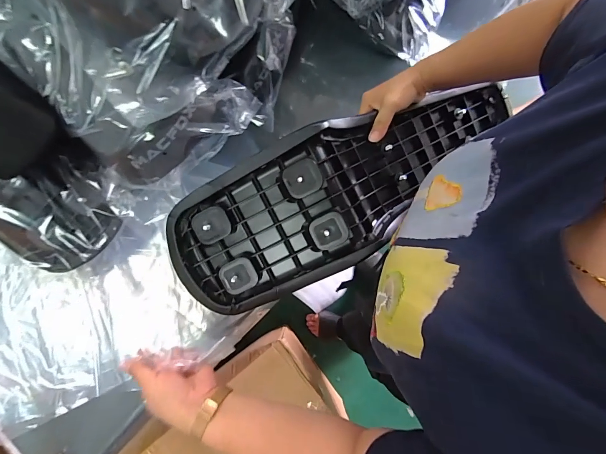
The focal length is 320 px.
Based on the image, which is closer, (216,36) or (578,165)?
(578,165)

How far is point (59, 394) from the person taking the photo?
0.49 metres

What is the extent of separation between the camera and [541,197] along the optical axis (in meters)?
0.23

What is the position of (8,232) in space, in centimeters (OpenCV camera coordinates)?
(-44.3, 0.8, 47.6)

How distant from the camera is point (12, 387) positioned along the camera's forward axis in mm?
492

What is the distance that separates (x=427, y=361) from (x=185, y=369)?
29.3 centimetres

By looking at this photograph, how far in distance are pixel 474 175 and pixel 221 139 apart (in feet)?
1.07

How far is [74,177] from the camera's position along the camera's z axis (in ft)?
1.59

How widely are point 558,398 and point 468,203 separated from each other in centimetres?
16.0

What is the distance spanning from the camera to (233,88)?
44.8 cm

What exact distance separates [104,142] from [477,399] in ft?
1.56

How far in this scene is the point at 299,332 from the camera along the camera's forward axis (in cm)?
122.9

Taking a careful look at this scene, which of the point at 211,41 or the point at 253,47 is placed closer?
the point at 211,41

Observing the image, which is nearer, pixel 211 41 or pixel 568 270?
pixel 568 270

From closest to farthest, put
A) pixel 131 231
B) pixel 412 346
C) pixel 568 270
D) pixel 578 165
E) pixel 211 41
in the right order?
pixel 568 270, pixel 578 165, pixel 412 346, pixel 211 41, pixel 131 231

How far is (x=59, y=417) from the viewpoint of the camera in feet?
1.58

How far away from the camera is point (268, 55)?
0.50m

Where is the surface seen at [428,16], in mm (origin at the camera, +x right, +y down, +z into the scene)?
(239, -401, 613)

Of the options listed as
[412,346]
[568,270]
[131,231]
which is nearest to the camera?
[568,270]

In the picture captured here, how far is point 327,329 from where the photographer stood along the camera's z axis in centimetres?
123.3

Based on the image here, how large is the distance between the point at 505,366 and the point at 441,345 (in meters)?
0.05

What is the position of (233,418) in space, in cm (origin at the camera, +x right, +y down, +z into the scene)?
(-7.6, 21.0, 34.6)

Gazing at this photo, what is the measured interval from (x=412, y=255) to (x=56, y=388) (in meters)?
0.57
